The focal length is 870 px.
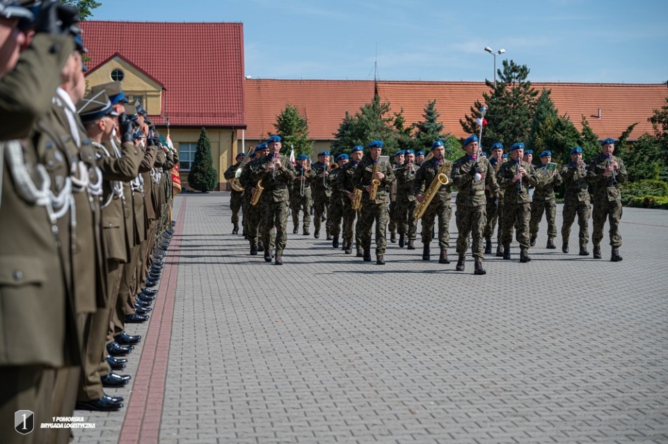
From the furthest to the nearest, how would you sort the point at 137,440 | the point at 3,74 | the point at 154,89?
the point at 154,89 > the point at 137,440 > the point at 3,74

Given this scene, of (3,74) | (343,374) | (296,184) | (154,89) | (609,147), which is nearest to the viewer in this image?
(3,74)

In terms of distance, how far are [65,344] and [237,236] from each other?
18937 millimetres

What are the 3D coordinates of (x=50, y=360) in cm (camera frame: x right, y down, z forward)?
(-106, 52, 325)

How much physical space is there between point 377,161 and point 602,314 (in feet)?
22.7

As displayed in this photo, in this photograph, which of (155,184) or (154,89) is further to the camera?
(154,89)

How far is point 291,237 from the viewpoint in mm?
22141

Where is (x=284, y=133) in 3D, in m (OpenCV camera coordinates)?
(-2.76, -4.93, 48.44)

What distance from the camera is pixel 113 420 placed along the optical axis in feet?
18.3

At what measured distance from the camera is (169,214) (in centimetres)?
2052

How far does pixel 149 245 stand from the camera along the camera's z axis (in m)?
12.0

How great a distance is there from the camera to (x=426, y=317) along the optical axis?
9.73 metres

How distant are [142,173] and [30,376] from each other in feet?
21.6

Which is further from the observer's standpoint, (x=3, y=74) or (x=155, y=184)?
(x=155, y=184)

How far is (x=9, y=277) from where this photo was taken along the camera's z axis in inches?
123

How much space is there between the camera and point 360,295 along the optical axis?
1157cm

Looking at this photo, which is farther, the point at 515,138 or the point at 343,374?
the point at 515,138

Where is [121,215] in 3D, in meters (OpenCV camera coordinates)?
(-1.48, -0.05, 6.06)

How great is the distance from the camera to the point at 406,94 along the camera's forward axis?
2793 inches

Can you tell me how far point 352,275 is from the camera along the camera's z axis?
13.9 meters

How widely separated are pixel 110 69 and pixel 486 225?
4154cm

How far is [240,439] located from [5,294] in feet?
7.97

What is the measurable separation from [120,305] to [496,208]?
38.6ft
